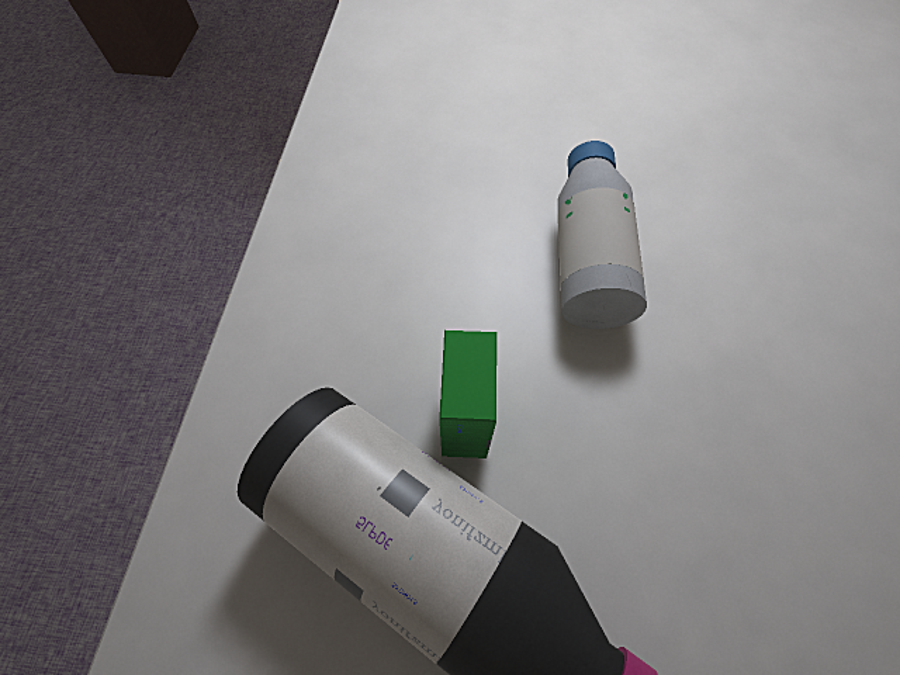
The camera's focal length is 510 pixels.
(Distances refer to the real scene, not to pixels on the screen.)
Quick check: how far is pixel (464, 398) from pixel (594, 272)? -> Approximately 11 cm
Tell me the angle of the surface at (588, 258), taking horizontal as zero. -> Approximately 31 deg
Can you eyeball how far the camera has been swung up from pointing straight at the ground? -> Approximately 27 deg
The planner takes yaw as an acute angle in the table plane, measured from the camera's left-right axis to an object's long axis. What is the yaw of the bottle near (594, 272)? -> Approximately 86 deg
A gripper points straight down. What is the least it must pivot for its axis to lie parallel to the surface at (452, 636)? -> Approximately 52 deg
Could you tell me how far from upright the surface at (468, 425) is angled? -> Approximately 2 deg
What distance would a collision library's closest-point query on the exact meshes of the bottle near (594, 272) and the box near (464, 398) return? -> Approximately 6 cm
